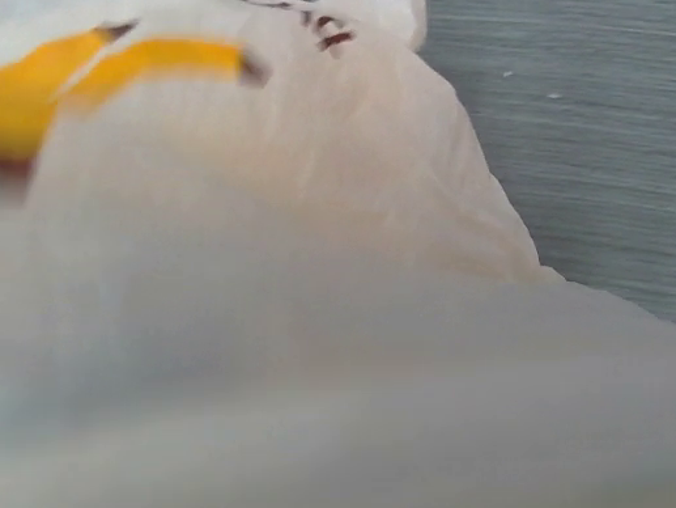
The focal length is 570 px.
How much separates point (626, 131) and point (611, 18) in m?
0.05

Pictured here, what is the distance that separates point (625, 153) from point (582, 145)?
1.7 centimetres

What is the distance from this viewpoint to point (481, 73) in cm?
23.4

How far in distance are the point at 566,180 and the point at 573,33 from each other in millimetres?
64

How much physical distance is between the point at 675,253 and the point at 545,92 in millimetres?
83

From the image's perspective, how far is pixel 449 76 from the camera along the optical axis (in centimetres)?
23.8

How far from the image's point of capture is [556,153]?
22.0 cm

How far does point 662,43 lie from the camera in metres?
0.21

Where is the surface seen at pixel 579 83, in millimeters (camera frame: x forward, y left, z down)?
(221, -100, -71)

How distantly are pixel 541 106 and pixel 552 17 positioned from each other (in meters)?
0.04

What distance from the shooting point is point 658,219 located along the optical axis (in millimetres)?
205

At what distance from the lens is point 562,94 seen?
0.22 metres

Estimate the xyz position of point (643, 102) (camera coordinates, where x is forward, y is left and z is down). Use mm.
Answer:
(212, -123, -61)

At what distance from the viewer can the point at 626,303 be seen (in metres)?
0.20

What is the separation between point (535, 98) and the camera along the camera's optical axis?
0.23 m

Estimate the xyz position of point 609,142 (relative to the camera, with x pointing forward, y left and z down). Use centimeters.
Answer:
(21.5, -11.0, -4.5)

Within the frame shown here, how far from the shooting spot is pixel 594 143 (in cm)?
21.6

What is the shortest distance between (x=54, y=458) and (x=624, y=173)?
0.21 meters
